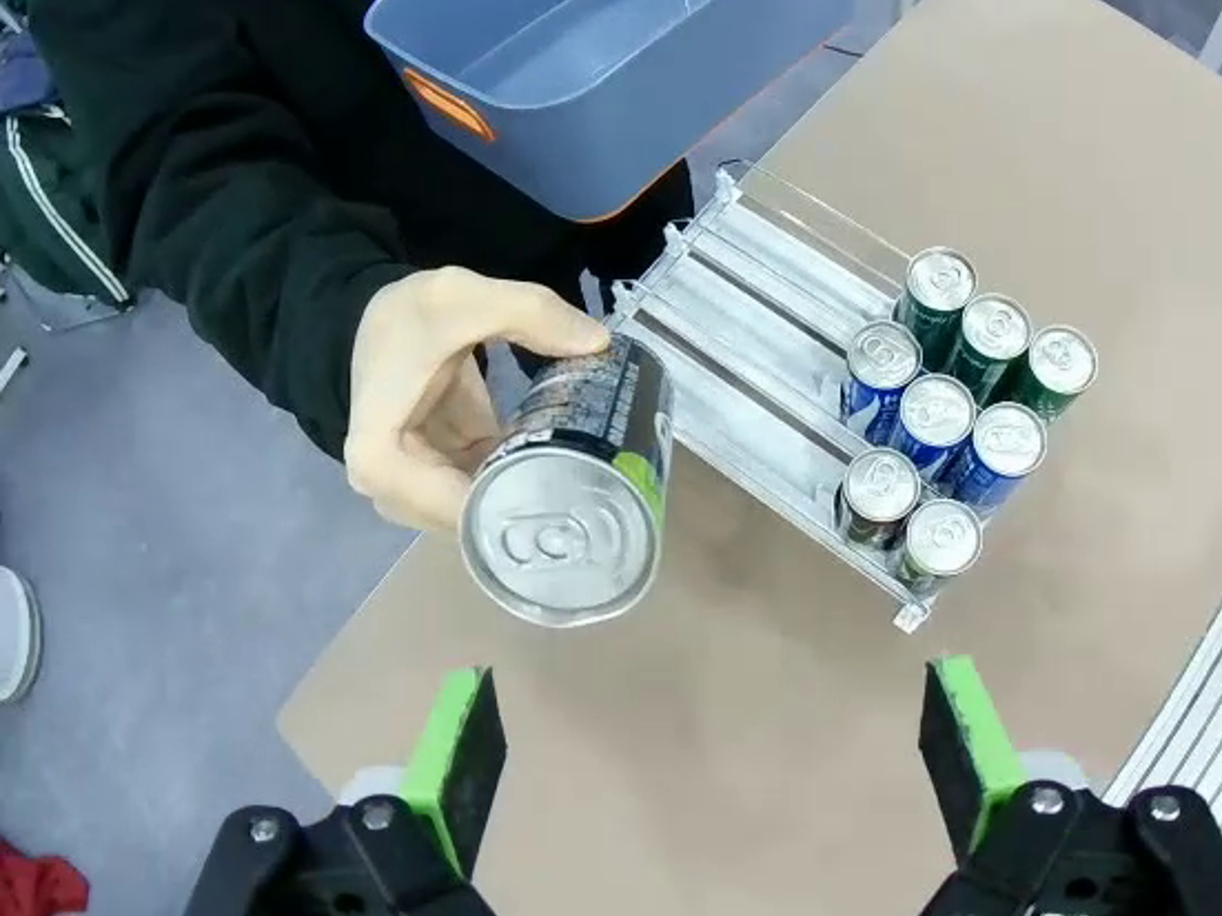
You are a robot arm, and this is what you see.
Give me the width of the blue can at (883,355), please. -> approx. 4.3 centimeters
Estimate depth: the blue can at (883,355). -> approx. 54.0 centimeters
